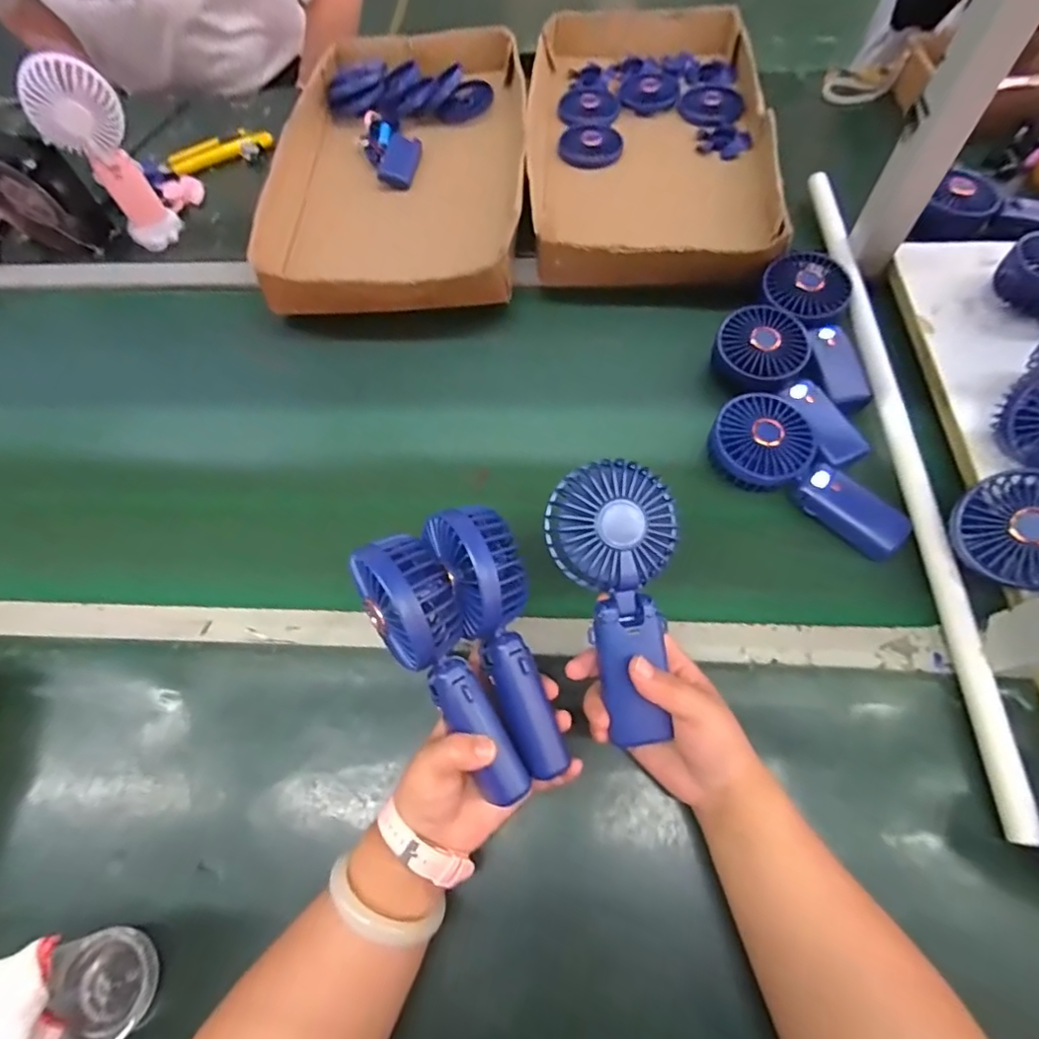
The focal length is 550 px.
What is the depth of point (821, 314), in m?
0.543
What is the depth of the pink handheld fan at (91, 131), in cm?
65.3
